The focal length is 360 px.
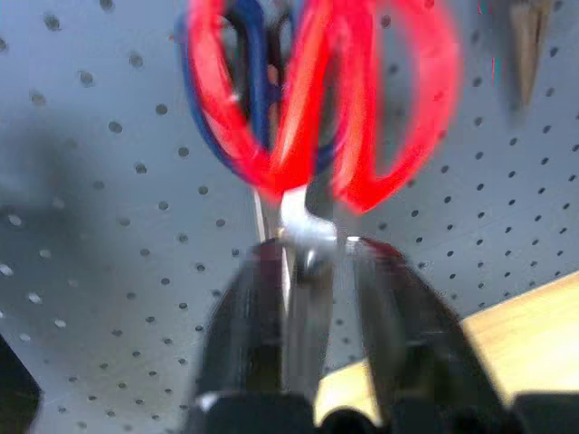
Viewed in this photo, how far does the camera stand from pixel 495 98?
0.692 ft

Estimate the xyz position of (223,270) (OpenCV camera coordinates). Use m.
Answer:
(-0.042, 0.033, 0.233)

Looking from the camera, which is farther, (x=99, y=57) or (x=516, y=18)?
(x=516, y=18)

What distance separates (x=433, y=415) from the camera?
53 mm

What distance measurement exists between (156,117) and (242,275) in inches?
4.98

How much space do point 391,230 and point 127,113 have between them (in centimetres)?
17.4

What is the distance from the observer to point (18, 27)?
0.149 metres

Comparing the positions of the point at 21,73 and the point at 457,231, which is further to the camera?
the point at 457,231

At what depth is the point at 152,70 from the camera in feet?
0.546

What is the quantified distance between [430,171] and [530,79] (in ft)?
0.255

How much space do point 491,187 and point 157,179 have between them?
0.217 m

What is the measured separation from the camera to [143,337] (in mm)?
248

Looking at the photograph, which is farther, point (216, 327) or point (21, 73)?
point (21, 73)

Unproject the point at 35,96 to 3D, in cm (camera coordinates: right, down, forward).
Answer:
(-11.6, -5.7, 16.3)

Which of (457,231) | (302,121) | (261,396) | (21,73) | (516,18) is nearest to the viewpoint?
(261,396)

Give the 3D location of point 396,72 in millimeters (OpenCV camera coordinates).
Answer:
(58, -80, 192)

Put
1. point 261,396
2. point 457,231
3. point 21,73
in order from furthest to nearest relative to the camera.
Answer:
point 457,231 → point 21,73 → point 261,396

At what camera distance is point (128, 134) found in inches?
7.04

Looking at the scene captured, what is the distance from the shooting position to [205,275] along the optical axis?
0.760 ft

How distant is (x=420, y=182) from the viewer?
0.753ft

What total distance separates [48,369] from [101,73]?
20.8cm

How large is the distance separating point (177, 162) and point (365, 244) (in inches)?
5.02

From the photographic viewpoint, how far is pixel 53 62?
0.516 ft
